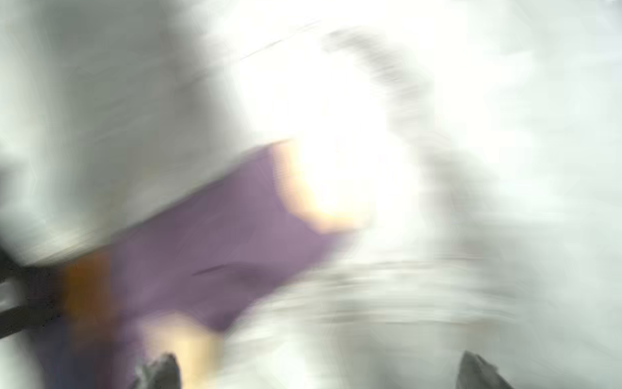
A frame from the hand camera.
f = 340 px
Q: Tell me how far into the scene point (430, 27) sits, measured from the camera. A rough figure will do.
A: Its depth is about 33cm.
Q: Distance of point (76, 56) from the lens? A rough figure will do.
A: 26cm or so.
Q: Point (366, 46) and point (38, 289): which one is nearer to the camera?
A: Closer: point (38, 289)
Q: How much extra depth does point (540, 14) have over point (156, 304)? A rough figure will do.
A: Point (540, 14) is 13cm farther back.
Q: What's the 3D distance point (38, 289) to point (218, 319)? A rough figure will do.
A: Best guess: 10cm.
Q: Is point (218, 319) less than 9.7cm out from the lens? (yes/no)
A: no
